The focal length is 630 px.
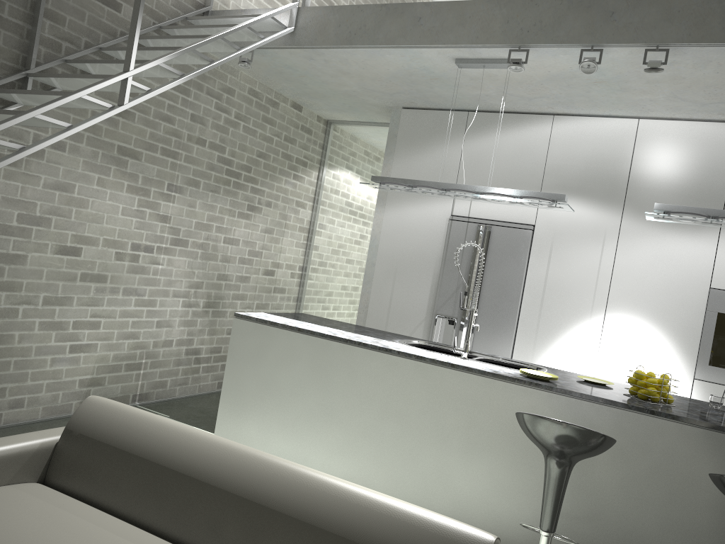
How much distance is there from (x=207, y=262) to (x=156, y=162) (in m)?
1.08

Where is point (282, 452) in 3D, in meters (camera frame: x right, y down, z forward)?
(-0.53, 1.18, 4.11)

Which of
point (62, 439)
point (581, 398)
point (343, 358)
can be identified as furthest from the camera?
point (343, 358)

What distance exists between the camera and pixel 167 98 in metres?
4.96

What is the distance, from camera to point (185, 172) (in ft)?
17.2

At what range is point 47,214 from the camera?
419 centimetres

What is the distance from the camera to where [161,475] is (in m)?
2.33

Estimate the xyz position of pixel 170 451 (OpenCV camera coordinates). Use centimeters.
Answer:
(-73, 68, 237)

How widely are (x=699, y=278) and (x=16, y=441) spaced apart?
15.1 feet

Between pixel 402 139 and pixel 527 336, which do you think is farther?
pixel 402 139

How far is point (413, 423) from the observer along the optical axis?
372 centimetres

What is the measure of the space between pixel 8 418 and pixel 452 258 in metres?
3.65

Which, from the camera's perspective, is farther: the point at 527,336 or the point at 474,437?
the point at 527,336

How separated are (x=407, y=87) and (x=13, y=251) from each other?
3.26 meters

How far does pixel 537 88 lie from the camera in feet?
15.7

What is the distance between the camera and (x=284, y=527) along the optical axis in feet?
6.82

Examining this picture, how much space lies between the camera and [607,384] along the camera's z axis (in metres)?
3.75

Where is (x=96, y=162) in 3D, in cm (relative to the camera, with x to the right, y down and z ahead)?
(-189, -78, 447)

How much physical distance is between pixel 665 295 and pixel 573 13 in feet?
7.55

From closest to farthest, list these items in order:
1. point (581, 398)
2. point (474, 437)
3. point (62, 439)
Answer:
point (62, 439)
point (581, 398)
point (474, 437)

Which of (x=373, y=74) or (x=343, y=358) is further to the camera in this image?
(x=373, y=74)

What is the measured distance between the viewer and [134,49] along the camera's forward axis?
3488mm

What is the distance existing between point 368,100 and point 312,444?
11.1ft
